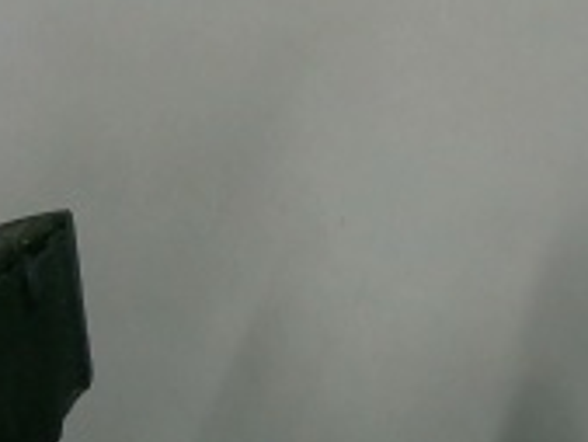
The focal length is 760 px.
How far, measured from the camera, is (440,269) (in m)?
0.140

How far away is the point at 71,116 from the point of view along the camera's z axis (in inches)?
5.92

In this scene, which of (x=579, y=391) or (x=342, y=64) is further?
(x=342, y=64)

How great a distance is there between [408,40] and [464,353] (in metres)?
0.069

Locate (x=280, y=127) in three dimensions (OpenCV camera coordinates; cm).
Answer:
(-0.2, -1.9, 15.1)

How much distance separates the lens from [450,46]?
16.1 cm

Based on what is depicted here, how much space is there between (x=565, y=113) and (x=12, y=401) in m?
0.122

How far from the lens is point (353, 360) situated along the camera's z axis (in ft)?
0.437

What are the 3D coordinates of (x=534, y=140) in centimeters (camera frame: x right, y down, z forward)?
(5.0, -1.7, 15.2)

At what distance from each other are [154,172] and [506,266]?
0.227 ft

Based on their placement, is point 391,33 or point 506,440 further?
point 391,33

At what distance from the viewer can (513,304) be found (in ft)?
0.453

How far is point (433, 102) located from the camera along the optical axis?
155mm

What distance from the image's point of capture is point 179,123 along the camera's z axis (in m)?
0.151

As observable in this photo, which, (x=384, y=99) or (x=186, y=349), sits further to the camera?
(x=384, y=99)

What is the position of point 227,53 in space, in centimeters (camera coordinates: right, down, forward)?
(-1.3, -3.4, 15.8)

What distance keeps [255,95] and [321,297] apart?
0.146 feet

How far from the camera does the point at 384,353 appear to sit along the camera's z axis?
0.134 meters

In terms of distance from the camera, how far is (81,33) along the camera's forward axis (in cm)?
15.8

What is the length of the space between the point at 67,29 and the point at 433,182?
0.080m
